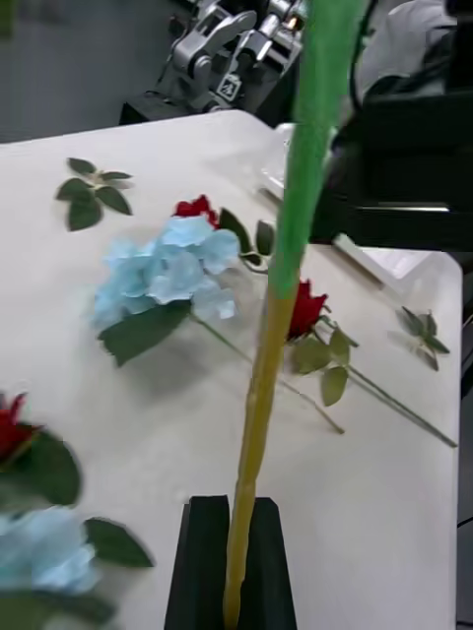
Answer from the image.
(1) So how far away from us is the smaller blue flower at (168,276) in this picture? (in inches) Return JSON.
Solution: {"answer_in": 13.0}
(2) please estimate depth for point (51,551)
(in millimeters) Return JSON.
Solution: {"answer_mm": 212}
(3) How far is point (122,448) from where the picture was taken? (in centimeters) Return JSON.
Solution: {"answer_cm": 31.8}
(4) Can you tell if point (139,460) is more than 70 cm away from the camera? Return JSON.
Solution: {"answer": false}
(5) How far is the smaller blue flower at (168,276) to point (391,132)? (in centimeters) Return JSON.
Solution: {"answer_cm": 21.5}
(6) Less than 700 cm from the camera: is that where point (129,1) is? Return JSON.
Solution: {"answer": true}
